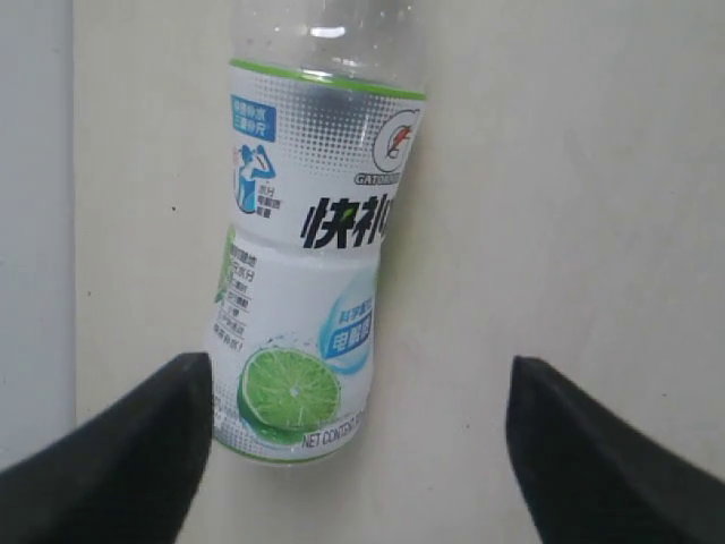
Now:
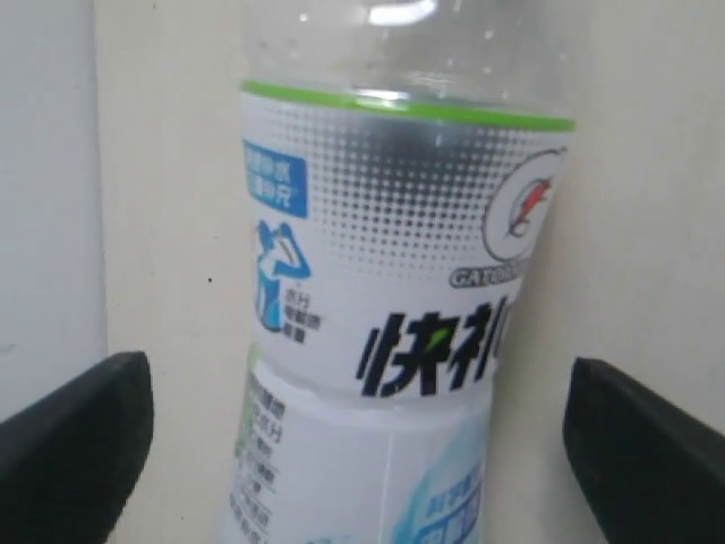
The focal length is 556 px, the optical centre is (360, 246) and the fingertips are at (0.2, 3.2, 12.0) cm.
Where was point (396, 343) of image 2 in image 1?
[324, 215]
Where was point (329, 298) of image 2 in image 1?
[286, 189]
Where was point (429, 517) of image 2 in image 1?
[340, 323]
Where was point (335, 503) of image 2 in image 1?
[286, 313]
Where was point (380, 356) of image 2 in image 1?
[314, 223]
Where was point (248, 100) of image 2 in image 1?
[239, 72]
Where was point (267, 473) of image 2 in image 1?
[243, 301]
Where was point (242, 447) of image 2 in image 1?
[224, 292]
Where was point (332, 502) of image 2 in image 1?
[284, 313]
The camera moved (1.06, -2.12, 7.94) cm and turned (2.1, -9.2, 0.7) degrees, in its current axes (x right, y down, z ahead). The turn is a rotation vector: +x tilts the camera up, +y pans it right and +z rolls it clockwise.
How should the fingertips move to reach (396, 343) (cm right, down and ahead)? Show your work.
In image 1: (324, 215)
Lens distortion: small
With the camera's turn undone = (324, 215) rotated by (-2.1, 9.2, -0.7) degrees = (413, 235)
Disparity in y = 235 - 343 = -108 px
Pixels from centre = 235 - 246 = -11 px
Depth = (focal length * move down - pixels from centre * move ahead) / disparity = (556 * (-2.12) - (-11) * 7.94) / (-108) = (-1178.72 - (-87.34)) / (-108) = -1091.38 / (-108) = 10.1 cm
Right of the camera = (x - centre x) * depth / focal length = (396 - 360) * 10.1 / 556 = 0.7 cm
Down from the camera = (y - centre y) * depth / focal length = (343 - 246) * 10.1 / 556 = 1.8 cm
From the fingertips = (right, down, depth) - fingertips = (0.7, 1.8, 10.1) - (0.2, 3.2, 12.0) = (0.5, -1.4, -1.9) cm
Is that point where the fingertips would close? no
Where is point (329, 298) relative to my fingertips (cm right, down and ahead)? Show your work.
In image 1: (286, 189)
Lens distortion: small
With the camera's turn undone = (286, 189) rotated by (-2.1, 9.2, -0.7) degrees = (375, 210)
Disparity in y = 210 - 298 = -88 px
Pixels from centre = 210 - 246 = -36 px
Depth = (focal length * move down - pixels from centre * move ahead) / disparity = (556 * (-2.12) - (-36) * 7.94) / (-88) = (-1178.72 - (-285.84)) / (-88) = -892.88 / (-88) = 10.1 cm
Right of the camera = (x - centre x) * depth / focal length = (329 - 360) * 10.1 / 556 = -0.6 cm
Down from the camera = (y - centre y) * depth / focal length = (298 - 246) * 10.1 / 556 = 0.9 cm
From the fingertips = (right, down, depth) - fingertips = (-0.6, 0.9, 10.1) - (0.2, 3.2, 12.0) = (-0.8, -2.3, -1.9) cm
Is that point where the fingertips would close? no
